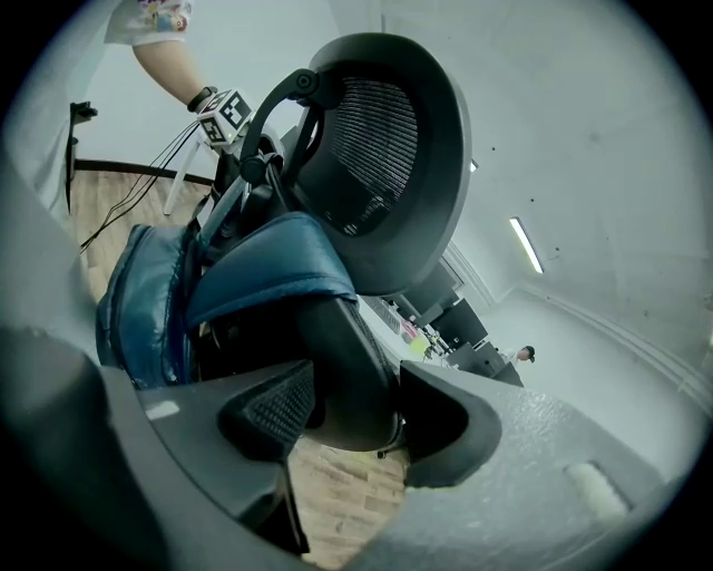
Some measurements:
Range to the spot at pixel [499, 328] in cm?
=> 281 cm.
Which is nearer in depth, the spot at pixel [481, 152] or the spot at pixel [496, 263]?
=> The spot at pixel [481, 152].
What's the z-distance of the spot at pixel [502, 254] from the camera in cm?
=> 302 cm.
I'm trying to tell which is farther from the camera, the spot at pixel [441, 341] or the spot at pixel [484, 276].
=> The spot at pixel [484, 276].
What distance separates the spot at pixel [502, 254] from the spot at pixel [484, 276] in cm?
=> 65 cm.
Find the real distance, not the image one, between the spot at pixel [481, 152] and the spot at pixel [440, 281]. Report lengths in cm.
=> 281 cm.
